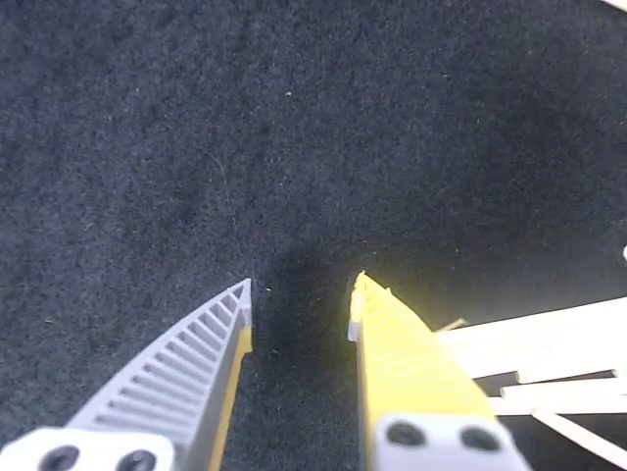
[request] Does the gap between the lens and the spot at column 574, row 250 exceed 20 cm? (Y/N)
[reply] N.
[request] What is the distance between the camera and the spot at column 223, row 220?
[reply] 14.1 cm.
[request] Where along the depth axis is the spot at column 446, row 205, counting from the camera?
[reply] 14.6 cm.
